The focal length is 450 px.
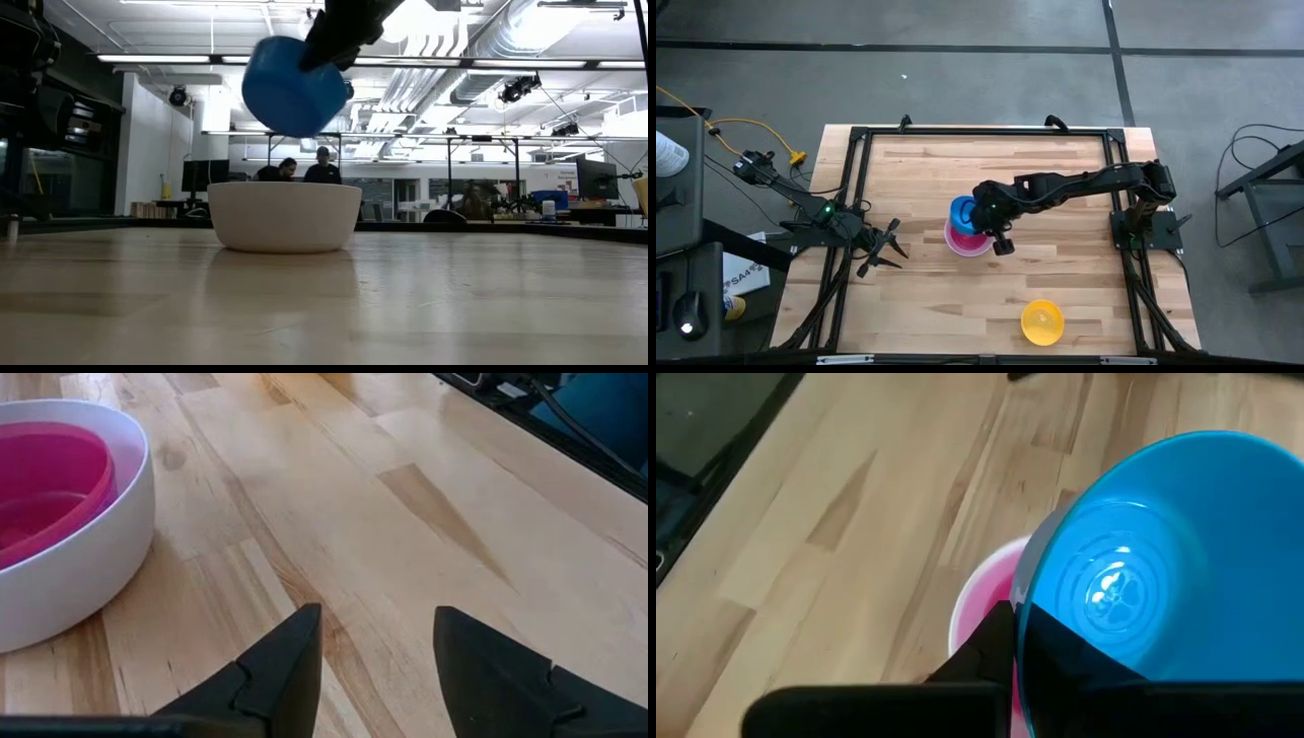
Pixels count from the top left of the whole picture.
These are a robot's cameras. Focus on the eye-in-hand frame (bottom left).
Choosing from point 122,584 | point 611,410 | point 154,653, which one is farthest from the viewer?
point 611,410

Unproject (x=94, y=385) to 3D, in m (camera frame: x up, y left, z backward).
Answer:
(0.161, 0.215, -0.428)

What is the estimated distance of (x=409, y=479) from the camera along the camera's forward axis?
0.308 metres

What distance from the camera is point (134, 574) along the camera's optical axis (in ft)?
0.822

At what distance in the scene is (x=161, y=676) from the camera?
0.205m

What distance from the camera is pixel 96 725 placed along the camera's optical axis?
3.6 cm

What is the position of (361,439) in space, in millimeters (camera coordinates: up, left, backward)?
(90, -29, -347)

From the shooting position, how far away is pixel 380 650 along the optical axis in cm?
21.2

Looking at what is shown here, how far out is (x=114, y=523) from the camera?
203mm

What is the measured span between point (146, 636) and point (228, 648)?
4.1 cm

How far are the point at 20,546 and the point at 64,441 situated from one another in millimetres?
99

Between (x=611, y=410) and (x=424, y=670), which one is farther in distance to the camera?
(x=611, y=410)

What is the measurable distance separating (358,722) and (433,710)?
0.033 m

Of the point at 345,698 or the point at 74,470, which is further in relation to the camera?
the point at 74,470

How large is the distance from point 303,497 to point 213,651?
0.124m

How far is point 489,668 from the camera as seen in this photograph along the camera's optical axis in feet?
0.247

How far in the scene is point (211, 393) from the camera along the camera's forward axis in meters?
0.409
